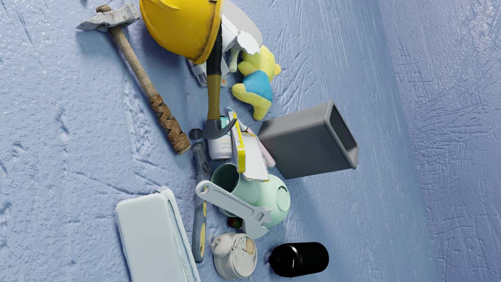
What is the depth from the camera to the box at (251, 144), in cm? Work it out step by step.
Opposite edges: (231, 109), (246, 180)
Physical span parallel to the image plane ~ 16.9 cm
Span in the image = sqrt((246 - 231)**2 + (180 - 109)**2) = 73 px
Focal length ~ 360 px
Distance from the camera = focal length * physical span / span in the image = 360 * 16.9 / 73 = 83.3 cm
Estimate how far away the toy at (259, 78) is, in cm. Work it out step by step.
Opposite edges: (271, 52), (253, 117)
Physical span parallel to the image plane ~ 19.0 cm
Span in the image = sqrt((271 - 253)**2 + (117 - 52)**2) = 67 px
Distance from the camera = focal length * physical span / span in the image = 360 * 19.0 / 67 = 102.1 cm
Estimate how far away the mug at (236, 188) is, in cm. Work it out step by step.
Opposite edges: (226, 162), (253, 204)
Physical span parallel to the image plane ~ 11.4 cm
Span in the image = sqrt((253 - 226)**2 + (204 - 162)**2) = 50 px
Distance from the camera = focal length * physical span / span in the image = 360 * 11.4 / 50 = 82.1 cm
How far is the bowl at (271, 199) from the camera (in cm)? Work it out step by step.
Opposite edges: (271, 174), (271, 227)
Physical span parallel to the image plane ~ 13.9 cm
Span in the image = 227 - 174 = 53 px
Distance from the camera = focal length * physical span / span in the image = 360 * 13.9 / 53 = 94.4 cm
